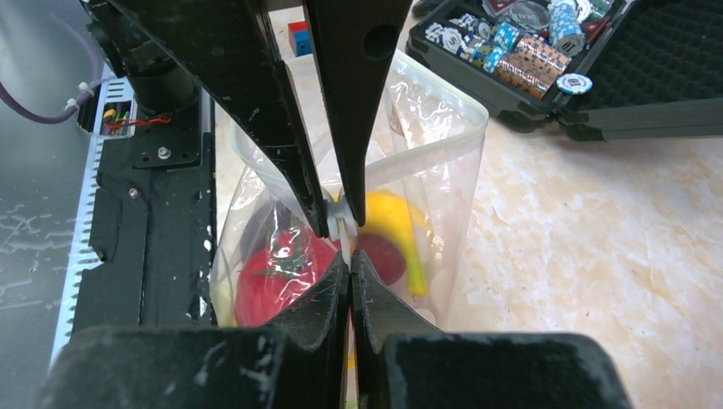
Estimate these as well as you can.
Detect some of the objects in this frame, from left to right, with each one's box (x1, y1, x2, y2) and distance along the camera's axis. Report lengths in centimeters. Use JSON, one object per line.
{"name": "black plastic case", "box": [407, 0, 723, 141], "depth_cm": 44.0}
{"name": "poker chip", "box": [556, 73, 593, 95], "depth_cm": 45.5}

